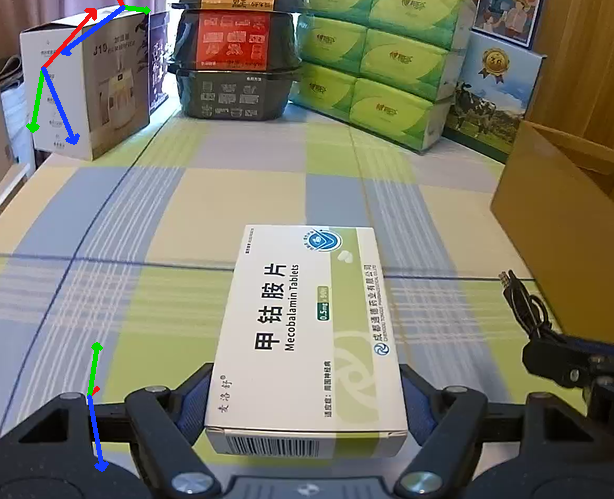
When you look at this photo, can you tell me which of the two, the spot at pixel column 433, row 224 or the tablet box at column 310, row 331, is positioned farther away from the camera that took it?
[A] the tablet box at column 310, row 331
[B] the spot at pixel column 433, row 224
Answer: [B]
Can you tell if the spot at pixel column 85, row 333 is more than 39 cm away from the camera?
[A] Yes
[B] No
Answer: [B]
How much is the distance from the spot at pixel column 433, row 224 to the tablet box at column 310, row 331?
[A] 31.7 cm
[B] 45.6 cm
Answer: [A]
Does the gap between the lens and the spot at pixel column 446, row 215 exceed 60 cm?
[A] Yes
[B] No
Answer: [B]
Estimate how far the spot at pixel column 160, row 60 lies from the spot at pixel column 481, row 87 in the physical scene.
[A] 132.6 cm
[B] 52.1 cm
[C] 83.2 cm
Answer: [B]
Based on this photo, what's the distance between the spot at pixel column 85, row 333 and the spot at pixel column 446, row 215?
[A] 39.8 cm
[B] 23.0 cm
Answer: [A]
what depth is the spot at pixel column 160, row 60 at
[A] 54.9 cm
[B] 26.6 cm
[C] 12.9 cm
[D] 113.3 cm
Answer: [A]
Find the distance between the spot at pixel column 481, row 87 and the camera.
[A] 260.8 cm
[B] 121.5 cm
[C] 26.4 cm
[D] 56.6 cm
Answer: [D]
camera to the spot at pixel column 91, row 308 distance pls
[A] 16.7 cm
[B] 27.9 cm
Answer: [B]
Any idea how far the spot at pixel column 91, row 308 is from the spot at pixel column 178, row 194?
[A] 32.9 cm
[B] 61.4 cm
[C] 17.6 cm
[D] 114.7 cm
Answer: [C]
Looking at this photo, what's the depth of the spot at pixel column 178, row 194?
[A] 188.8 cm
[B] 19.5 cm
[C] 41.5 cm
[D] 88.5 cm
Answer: [C]
